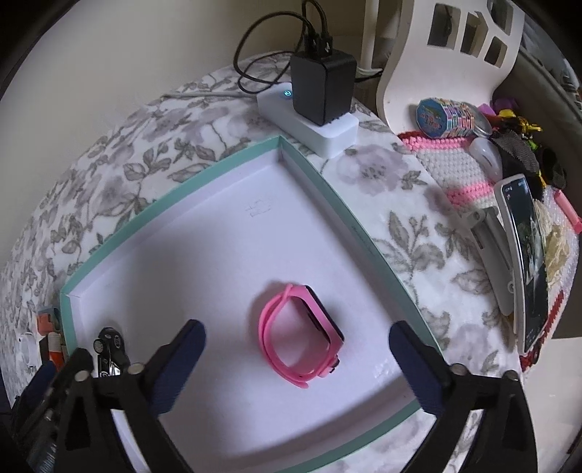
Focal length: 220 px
Is the spot at (218, 78) nearer the camera than the spot at (402, 131), or is it the reverse?
[A] the spot at (402, 131)
[B] the spot at (218, 78)
=> A
Is the spot at (441, 209) nearer the camera than the spot at (159, 364), or is it the reverse?
[A] the spot at (441, 209)
[B] the spot at (159, 364)
=> B
Is the spot at (438, 126) nearer the camera than the spot at (259, 88), or is it the reverse?
[A] the spot at (259, 88)
[B] the spot at (438, 126)
=> B
From where this photo was taken, how far away is the spot at (295, 389)?
[A] 29.5 cm
[B] 13.9 cm
=> B
In three-dimensional space, how far apart are the spot at (218, 78) and the spot at (441, 209)?
[A] 25.3 cm
[B] 39.2 cm
=> B
